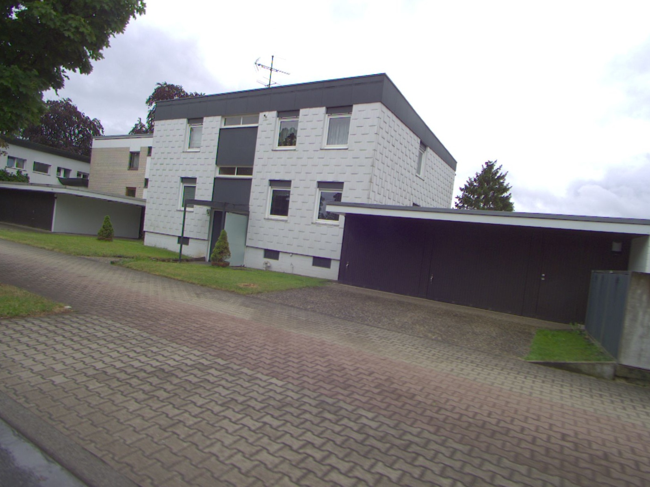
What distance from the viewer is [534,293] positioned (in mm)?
10048

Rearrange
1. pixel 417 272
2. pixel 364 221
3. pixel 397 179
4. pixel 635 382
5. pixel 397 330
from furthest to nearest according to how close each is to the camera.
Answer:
pixel 397 179
pixel 364 221
pixel 417 272
pixel 397 330
pixel 635 382

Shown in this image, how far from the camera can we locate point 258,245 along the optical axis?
16666 mm

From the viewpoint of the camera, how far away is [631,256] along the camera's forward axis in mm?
9102

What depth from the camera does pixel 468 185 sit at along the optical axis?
37232 mm

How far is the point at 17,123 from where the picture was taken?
618 centimetres

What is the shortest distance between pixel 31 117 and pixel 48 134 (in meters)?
65.0

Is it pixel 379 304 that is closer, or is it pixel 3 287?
pixel 3 287

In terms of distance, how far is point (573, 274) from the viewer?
9.64 meters

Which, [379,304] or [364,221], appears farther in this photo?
[364,221]

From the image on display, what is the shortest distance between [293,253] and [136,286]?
7569 mm

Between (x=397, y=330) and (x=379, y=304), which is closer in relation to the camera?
(x=397, y=330)

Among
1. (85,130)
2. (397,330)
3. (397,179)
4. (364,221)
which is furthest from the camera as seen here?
(85,130)

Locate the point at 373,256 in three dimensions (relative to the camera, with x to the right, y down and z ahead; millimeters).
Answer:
(1480, 381, 12347)

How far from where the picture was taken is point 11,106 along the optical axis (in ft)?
19.7

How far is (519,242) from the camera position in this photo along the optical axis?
10.3 meters

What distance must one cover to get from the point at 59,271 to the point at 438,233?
32.2ft

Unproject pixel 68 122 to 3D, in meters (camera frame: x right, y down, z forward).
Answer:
(-38.92, -17.72, 61.04)

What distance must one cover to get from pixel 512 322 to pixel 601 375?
3.80m

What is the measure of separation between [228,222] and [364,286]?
263 inches

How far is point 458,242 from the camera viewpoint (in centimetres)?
1104

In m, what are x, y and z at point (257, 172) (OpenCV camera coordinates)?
(-2.83, -2.86, 16.92)

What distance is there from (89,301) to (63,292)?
99cm
